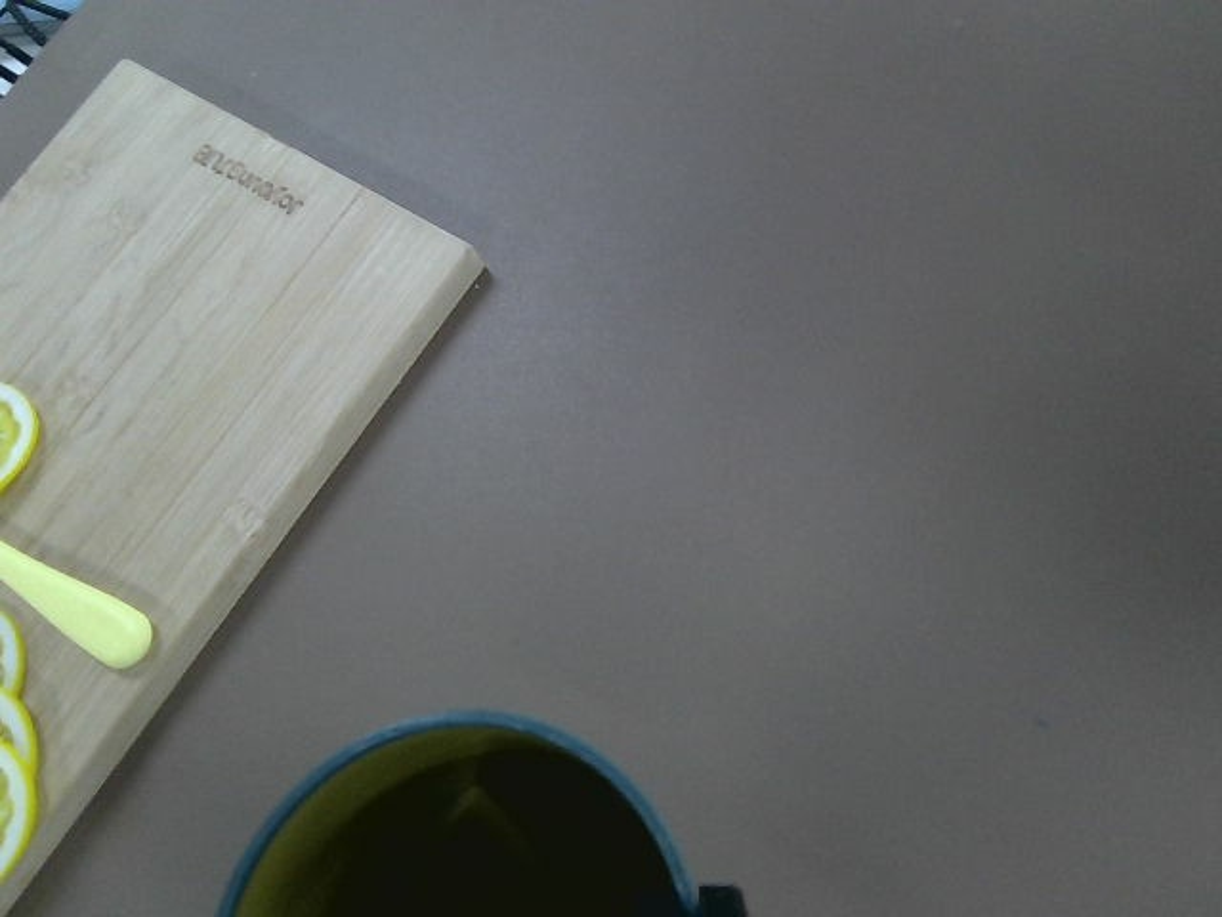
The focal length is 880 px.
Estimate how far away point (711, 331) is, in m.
0.35
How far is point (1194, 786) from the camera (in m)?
0.27
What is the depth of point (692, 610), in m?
0.32
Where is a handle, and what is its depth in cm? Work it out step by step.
Position in the image: (104, 625)
Edge pixels: (58, 627), (80, 583)
Size in the image = sqrt((80 - 58)**2 + (627 - 583)**2) = 49 px
Physical size ~ 1.9 cm
Distance = focal length * physical size / size in the image = 880 * 1.9 / 49 = 34.1 cm
